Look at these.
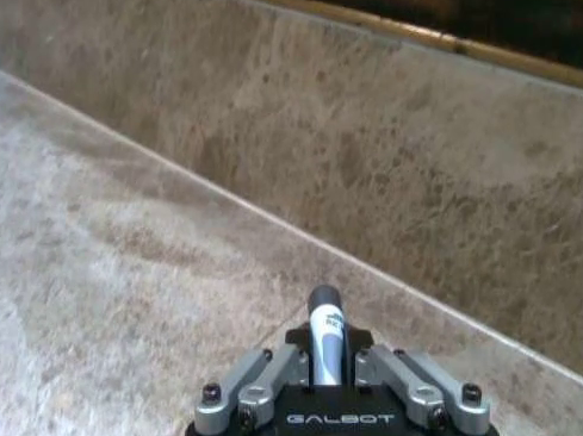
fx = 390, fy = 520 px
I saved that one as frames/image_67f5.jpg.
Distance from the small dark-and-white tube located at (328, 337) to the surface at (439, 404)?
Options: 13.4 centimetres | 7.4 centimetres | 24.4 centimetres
7.4 centimetres
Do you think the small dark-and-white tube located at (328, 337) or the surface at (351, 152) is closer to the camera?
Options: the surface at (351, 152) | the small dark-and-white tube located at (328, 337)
the small dark-and-white tube located at (328, 337)
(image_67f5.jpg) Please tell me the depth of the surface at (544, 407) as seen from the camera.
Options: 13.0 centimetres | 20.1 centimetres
20.1 centimetres
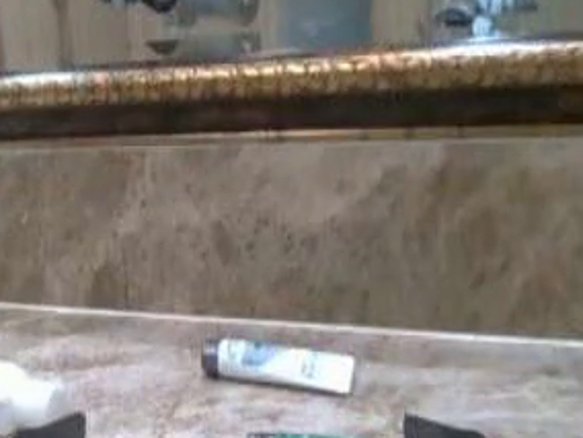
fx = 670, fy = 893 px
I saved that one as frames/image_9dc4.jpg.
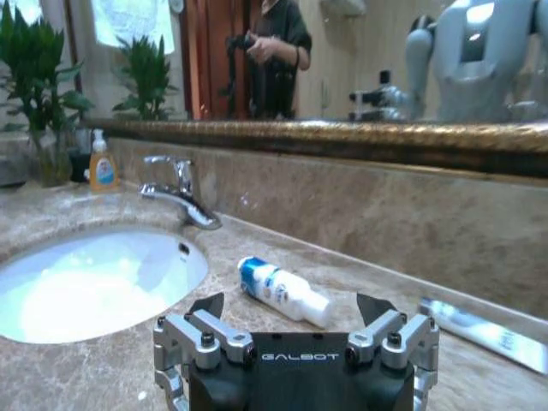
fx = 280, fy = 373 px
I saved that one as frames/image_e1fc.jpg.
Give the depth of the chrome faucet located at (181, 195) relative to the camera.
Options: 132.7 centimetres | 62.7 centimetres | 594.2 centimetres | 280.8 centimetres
62.7 centimetres
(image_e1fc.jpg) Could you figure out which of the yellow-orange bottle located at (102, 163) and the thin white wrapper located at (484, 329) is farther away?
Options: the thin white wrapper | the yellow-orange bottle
the yellow-orange bottle
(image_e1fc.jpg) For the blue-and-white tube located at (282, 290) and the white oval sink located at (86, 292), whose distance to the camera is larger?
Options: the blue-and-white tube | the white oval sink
the white oval sink
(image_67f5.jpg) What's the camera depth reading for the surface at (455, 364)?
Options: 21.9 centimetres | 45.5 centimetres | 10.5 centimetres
21.9 centimetres
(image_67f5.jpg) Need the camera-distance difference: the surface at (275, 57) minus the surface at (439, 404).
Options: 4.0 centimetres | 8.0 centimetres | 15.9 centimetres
15.9 centimetres
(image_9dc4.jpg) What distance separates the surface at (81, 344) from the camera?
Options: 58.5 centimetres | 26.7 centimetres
58.5 centimetres
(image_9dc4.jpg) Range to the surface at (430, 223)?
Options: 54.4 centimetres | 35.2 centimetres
54.4 centimetres
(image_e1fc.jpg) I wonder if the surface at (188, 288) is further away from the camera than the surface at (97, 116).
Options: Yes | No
No
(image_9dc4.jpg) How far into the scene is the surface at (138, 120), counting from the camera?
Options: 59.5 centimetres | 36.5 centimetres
59.5 centimetres
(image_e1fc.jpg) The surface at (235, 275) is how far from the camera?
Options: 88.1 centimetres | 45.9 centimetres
45.9 centimetres
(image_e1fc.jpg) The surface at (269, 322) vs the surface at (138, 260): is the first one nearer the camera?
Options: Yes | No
Yes
